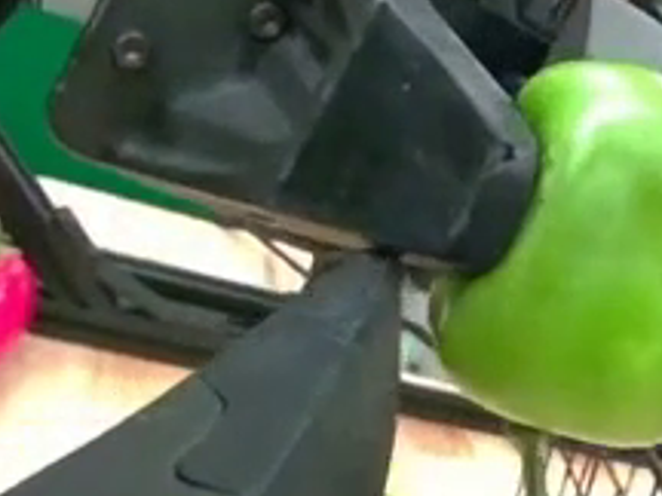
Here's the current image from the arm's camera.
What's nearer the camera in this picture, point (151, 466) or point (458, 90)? Point (151, 466).
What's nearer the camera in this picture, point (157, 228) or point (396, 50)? Point (396, 50).
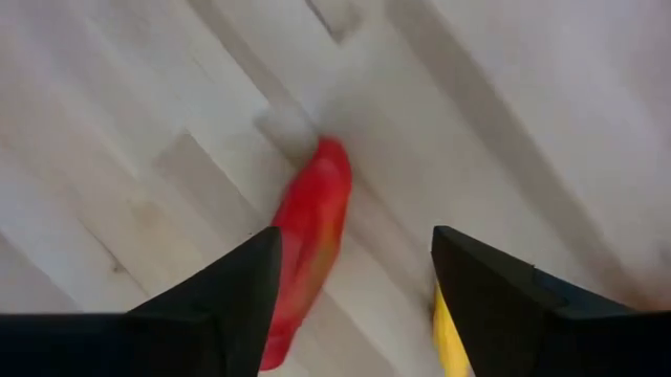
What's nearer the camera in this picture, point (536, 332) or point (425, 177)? Point (536, 332).
